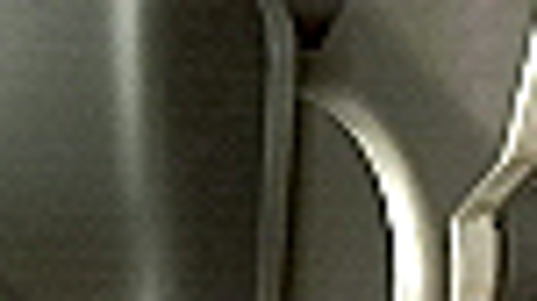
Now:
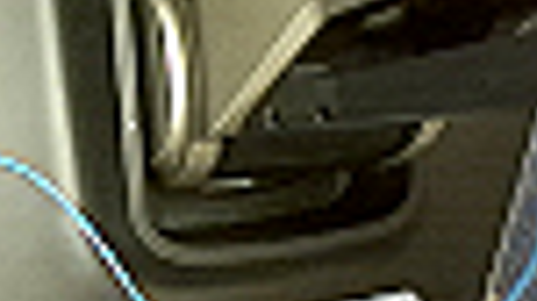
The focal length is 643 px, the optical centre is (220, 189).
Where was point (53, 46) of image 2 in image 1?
[134, 163]
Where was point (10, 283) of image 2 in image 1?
out of view
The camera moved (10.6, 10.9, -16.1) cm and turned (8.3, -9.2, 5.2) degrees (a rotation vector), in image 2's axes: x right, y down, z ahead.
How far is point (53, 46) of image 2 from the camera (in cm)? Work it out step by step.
Match in image 1: (134, 163)
Lens distortion: small
Without the rotation = (134, 163) rotated by (-8.3, 9.2, -5.2) degrees = (240, 260)
Parallax in y = 260 − 46 = 214 px
Pixels from centre = 260 − 189 = 71 px
Depth = (focal length × move down − pixels from centre × move ahead) ÷ parallax = (643 × 10.9 − 71 × (-16.1)) ÷ 214 = (7008.7 − (-1143.1)) ÷ 214 = 8151.8 ÷ 214 = 38.1 cm
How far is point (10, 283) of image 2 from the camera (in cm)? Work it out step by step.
Match in image 1: out of view, so can't triangulate
Depth ≈ 36.3 cm
